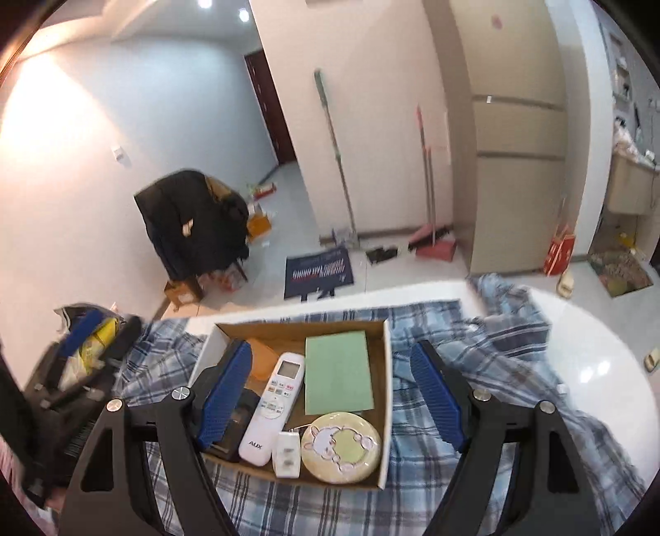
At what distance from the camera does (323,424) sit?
20.0 centimetres

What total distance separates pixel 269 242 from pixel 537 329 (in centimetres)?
206.3

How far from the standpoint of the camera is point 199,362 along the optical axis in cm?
28.9

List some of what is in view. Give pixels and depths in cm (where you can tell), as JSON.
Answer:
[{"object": "round sheep tin", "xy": [340, 447], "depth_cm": 18.0}, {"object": "orange case", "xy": [262, 363], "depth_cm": 31.2}, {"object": "cardboard box", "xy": [386, 396]}, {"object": "white table", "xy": [598, 330]}, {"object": "white remote", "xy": [272, 408], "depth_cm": 25.1}, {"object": "plaid cloth", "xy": [474, 371], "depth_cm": 21.8}]

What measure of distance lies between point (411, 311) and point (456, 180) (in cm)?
125.3

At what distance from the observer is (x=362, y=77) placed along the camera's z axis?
1070mm

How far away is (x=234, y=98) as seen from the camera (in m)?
2.71

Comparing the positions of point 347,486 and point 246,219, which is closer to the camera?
point 347,486

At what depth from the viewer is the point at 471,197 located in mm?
1052

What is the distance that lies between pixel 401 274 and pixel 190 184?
1.30 m

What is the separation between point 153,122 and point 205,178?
122.3 centimetres

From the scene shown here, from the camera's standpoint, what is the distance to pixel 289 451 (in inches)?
7.19

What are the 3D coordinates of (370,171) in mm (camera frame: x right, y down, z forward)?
(250, -632, 1444)

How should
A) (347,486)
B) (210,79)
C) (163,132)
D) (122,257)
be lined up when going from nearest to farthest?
(347,486)
(122,257)
(163,132)
(210,79)

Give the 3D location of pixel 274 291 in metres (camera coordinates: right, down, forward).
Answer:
(-0.353, 0.103, 1.603)

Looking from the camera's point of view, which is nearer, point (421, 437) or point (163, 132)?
point (421, 437)

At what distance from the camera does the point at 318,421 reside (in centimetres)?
20.3

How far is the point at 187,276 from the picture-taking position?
1.45 metres
